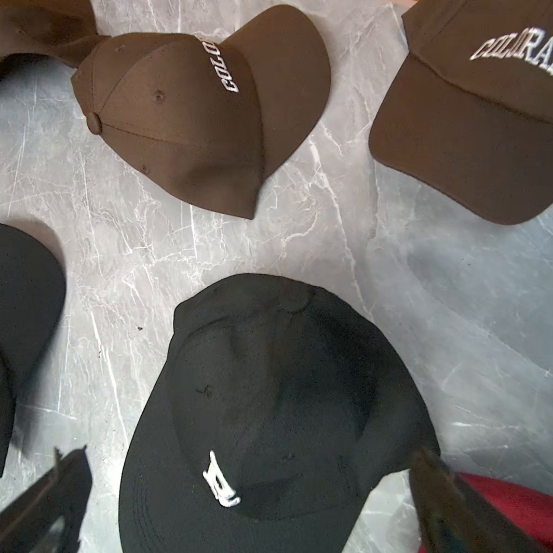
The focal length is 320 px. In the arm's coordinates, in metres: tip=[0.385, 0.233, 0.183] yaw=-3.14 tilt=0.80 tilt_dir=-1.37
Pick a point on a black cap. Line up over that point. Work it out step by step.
Black cap: at (286, 412)
Going straight down, the gripper lands at: (280, 438)
Error right in the picture: about 0.004 m
Error up in the picture: about 0.011 m
Picture right, in the arm's axes = (cos(yaw), sin(yaw)) = (cos(-3.14), sin(-3.14)) = (-1.000, -0.002)
Picture up, in the arm's axes = (-sin(yaw), cos(yaw)) = (0.002, -1.000)
Move = error right * picture right + error up * picture up = 0.004 * (-1.000, -0.002) + 0.011 * (0.002, -1.000) = (-0.004, -0.011) m
New position = tip + move = (0.385, 0.233) + (-0.004, -0.011) = (0.381, 0.222) m
Length of the move = sqrt((-0.004)^2 + (-0.011)^2) = 0.012 m
Lined up before moving (within 0.02 m)? 0.012 < 0.02, so yes
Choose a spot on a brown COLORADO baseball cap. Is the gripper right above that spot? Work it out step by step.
Brown COLORADO baseball cap: at (520, 81)
Going straight down, the gripper lands at: (280, 438)
Error right in the picture: about 0.173 m
Error up in the picture: about 0.219 m
Picture right, in the arm's axes = (cos(yaw), sin(yaw)) = (cos(-3.14), sin(-3.14)) = (-1.000, -0.002)
Picture up, in the arm's axes = (-sin(yaw), cos(yaw)) = (0.002, -1.000)
Move = error right * picture right + error up * picture up = 0.173 * (-1.000, -0.002) + 0.219 * (0.002, -1.000) = (-0.173, -0.219) m
New position = tip + move = (0.385, 0.233) + (-0.173, -0.219) = (0.212, 0.014) m
Length of the move = sqrt((-0.173)^2 + (-0.219)^2) = 0.279 m
Lined up (within 0.02 m)? 0.279 >= 0.02, so no
